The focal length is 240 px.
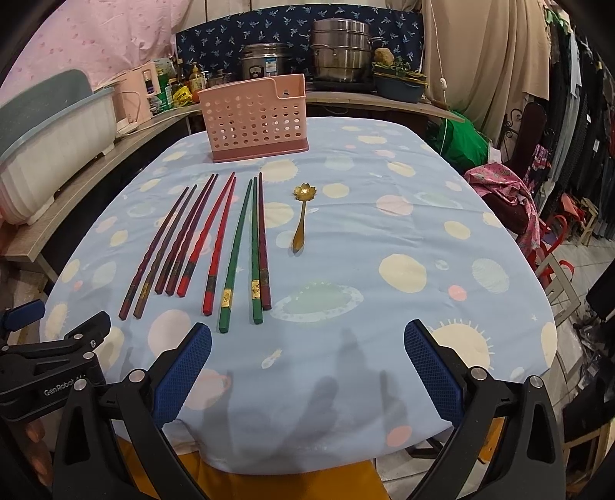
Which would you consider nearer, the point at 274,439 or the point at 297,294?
the point at 274,439

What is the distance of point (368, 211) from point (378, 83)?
0.88 metres

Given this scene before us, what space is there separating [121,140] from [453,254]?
855mm

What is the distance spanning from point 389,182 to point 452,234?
0.12 metres

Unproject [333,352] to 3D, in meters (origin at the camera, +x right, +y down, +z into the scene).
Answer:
(0.018, 0.068, 0.163)

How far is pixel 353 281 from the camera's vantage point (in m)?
0.20

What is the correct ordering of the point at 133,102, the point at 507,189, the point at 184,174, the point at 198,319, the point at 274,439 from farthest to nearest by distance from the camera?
the point at 507,189
the point at 133,102
the point at 184,174
the point at 198,319
the point at 274,439

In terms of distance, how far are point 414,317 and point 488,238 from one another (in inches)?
6.60

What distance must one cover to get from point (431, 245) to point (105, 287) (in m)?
0.38

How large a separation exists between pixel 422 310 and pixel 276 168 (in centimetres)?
29.3

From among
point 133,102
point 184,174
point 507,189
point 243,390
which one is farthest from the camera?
point 507,189

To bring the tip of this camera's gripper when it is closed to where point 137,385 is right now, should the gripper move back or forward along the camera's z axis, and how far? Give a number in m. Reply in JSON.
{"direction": "back", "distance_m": 0.072}

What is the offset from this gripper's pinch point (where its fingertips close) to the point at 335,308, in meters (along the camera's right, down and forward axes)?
(0.020, 0.004, 0.059)

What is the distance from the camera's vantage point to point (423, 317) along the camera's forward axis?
0.18 m

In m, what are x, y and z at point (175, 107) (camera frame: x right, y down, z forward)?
(-0.630, -0.711, 0.824)

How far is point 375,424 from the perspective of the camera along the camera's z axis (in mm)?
124

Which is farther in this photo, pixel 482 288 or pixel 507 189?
pixel 507 189

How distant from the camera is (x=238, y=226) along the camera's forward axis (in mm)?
258

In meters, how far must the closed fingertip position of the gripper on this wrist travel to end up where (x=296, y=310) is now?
0.06

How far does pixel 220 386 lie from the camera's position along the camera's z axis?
0.473ft

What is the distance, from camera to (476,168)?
83.9 cm

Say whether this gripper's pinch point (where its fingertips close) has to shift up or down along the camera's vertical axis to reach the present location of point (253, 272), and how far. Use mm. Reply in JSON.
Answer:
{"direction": "up", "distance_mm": 24}

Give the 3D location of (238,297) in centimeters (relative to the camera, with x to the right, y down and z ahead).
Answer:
(-6.1, 3.3, 19.8)

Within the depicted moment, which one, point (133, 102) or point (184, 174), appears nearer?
point (184, 174)

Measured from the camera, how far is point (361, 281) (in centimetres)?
20.6

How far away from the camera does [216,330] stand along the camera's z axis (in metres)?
0.18

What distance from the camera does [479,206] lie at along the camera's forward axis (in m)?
0.28
